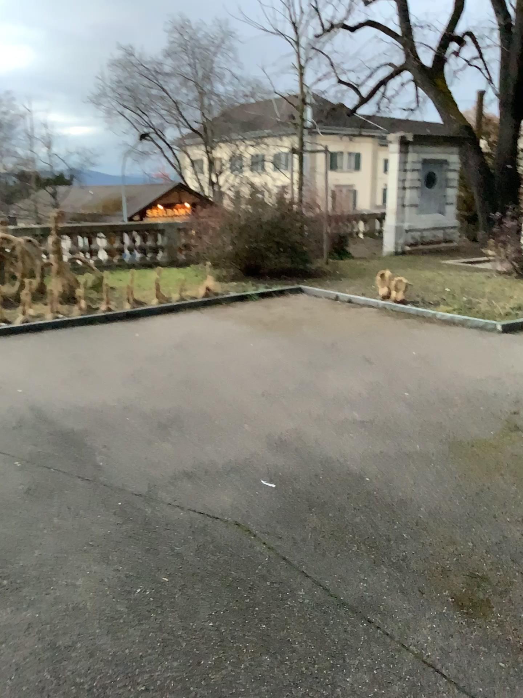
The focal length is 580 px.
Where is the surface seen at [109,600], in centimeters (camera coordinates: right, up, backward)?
(-57, -97, -218)

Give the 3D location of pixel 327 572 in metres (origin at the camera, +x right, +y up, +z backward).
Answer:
(0.27, -0.93, -2.32)

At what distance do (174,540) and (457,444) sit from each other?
1.81m

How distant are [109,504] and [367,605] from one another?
1363 mm

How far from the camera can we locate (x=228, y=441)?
3561mm

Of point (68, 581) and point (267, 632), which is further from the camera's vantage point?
point (68, 581)

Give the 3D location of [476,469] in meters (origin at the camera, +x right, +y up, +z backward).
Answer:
(1.17, -0.69, -3.14)

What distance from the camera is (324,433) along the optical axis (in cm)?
364

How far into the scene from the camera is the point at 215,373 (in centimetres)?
484

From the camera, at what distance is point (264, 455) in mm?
3379

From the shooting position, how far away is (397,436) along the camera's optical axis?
358cm

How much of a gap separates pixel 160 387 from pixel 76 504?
1.74 m

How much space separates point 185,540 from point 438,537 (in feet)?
3.66

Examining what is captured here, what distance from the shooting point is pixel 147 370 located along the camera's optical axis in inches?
195

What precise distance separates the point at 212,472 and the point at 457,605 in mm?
1474

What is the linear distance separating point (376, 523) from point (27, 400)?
111 inches

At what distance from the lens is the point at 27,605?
7.10ft

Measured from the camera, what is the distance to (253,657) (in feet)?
6.30

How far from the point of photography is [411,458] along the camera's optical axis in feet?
10.8
